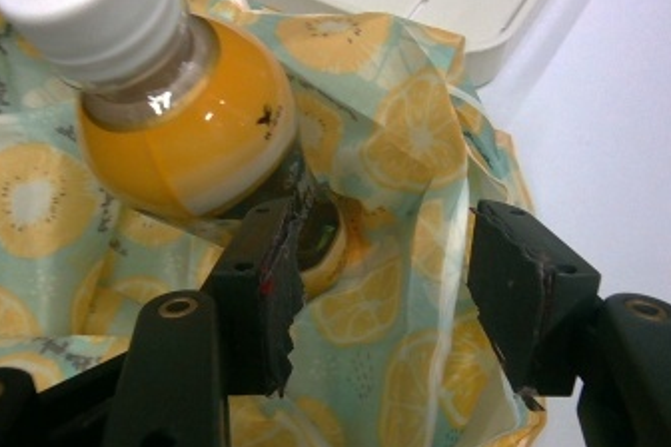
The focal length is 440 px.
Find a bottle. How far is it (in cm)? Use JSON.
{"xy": [188, 144], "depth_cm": 10.2}
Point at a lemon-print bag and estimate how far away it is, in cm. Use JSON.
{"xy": [46, 262], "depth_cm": 18.2}
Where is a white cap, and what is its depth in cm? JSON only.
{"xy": [100, 24], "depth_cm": 8.0}
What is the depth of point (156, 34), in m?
0.088
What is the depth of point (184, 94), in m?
0.099
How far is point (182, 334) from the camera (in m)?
0.064
